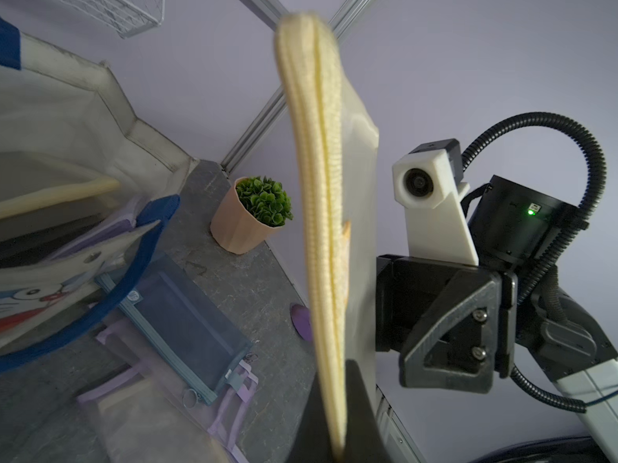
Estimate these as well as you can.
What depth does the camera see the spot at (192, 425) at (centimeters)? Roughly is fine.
38 cm
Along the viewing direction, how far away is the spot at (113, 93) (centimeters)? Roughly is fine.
30 cm
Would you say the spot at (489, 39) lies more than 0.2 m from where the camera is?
yes
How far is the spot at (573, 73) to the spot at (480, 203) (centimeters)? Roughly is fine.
52 cm
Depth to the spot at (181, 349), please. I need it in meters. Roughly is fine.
0.42 m
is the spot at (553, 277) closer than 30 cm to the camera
yes
